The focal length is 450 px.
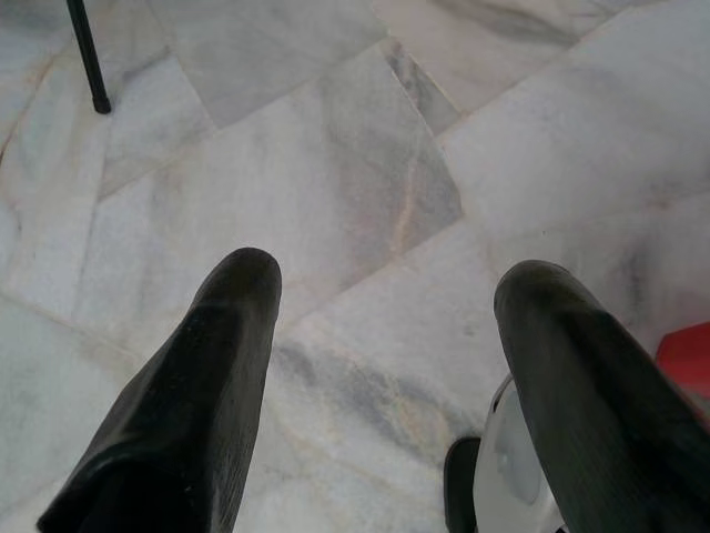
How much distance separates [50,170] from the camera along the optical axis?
713 millimetres

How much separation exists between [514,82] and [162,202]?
0.555 meters

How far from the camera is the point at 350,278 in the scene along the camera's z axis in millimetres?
605

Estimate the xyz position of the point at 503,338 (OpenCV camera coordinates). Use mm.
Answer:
(33, 16, 100)

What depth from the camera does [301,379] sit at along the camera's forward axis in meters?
0.574

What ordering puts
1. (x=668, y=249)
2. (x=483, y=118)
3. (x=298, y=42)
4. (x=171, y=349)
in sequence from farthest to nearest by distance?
(x=298, y=42) > (x=483, y=118) > (x=668, y=249) > (x=171, y=349)

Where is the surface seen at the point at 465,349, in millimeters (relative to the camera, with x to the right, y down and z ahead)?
(139, 103, 565)

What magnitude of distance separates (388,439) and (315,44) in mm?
606

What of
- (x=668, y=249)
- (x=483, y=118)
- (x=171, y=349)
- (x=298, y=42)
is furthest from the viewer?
(x=298, y=42)

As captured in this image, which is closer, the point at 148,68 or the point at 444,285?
the point at 444,285

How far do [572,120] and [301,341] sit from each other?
1.624ft

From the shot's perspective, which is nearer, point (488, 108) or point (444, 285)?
point (444, 285)

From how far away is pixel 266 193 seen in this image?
0.656 meters

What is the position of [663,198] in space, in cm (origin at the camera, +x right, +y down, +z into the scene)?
(41.4, -9.3, 59.5)

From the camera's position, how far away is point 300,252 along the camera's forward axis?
2.047ft

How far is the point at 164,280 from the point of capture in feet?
2.082

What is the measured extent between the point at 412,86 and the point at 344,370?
0.433 m

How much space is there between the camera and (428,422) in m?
0.545

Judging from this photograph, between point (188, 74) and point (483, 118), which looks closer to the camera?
point (483, 118)

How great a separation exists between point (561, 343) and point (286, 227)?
583 millimetres

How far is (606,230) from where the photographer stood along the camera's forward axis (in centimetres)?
58.9

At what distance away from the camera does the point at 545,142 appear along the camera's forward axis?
0.634 meters

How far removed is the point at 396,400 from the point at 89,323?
437 millimetres
